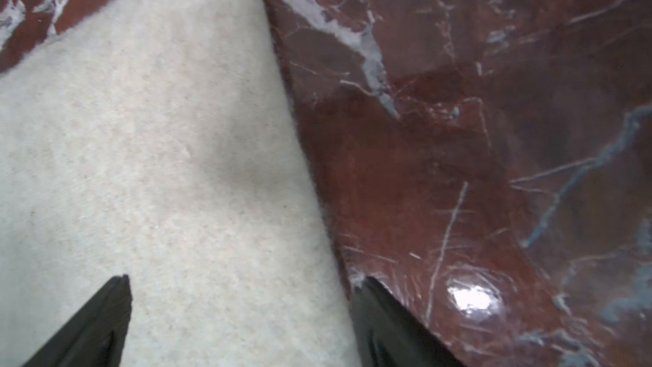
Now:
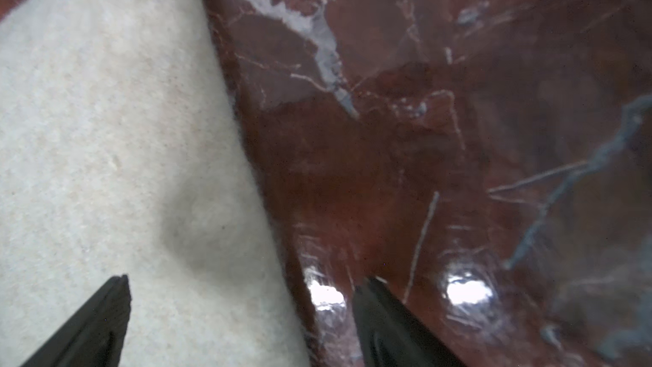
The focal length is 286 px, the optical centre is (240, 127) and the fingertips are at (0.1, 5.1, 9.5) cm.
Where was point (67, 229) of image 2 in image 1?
[136, 209]
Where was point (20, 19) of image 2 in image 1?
[98, 26]
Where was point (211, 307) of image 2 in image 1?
[271, 274]
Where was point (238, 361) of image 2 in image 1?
[293, 319]
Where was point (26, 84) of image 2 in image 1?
[104, 83]
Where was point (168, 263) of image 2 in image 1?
[232, 238]
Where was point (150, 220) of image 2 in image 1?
[217, 200]
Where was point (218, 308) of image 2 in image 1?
[278, 275]
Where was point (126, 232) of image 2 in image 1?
[193, 211]
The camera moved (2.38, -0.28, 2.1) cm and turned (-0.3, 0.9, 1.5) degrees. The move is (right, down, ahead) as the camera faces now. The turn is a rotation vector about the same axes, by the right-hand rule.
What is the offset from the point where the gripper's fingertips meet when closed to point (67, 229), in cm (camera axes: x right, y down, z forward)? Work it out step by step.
Same point in image 1: (136, 209)
Lens distortion: small
Without the rotation = (136, 209) rotated by (0.3, -0.9, -1.5) degrees = (133, 211)
Disparity in x = 133 − 67 = 66 px
Pixels from centre = 133 − 240 = -107 px
Depth = (focal length × move right − pixels from centre × move ahead) ÷ disparity = (286 × 2.38 − (-107) × 2.1) ÷ 66 = (680.68 − (-224.7)) ÷ 66 = 905.38 ÷ 66 = 13.7 cm
Right of the camera ≈ -8.3 cm
Down from the camera ≈ 4.5 cm
Offset = (right, down, depth) − fingertips = (-8.3, 4.5, 13.7) − (0.1, 5.1, 9.5) = (-8.4, -0.6, 4.2) cm
Between the fingers? no
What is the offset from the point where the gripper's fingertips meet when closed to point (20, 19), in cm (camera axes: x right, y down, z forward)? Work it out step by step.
Same point in image 1: (98, 26)
Lens distortion: small
Without the rotation = (98, 26) rotated by (0.3, -0.9, -1.5) degrees = (89, 27)
Disparity in x = 89 − 20 = 69 px
Pixels from centre = 89 − 240 = -151 px
Depth = (focal length × move right − pixels from centre × move ahead) ÷ disparity = (286 × 2.38 − (-151) × 2.1) ÷ 69 = (680.68 − (-317.1)) ÷ 69 = 997.78 ÷ 69 = 14.5 cm
Right of the camera ≈ -11.2 cm
Down from the camera ≈ -5.1 cm
Offset = (right, down, depth) − fingertips = (-11.2, -5.1, 14.5) − (0.1, 5.1, 9.5) = (-11.3, -10.2, 5.0) cm
Between the fingers? no
